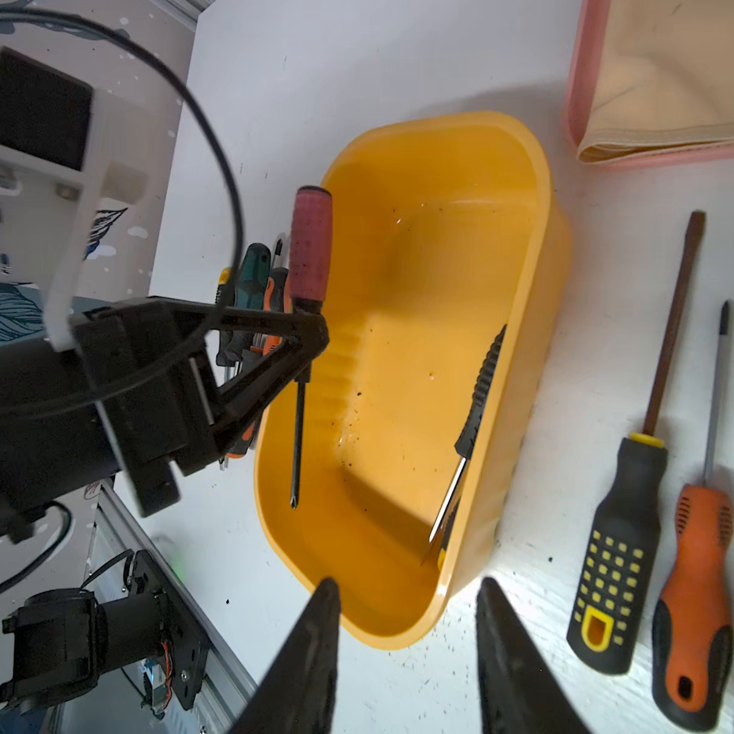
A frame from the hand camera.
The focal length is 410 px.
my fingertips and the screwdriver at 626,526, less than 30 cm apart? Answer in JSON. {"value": true}
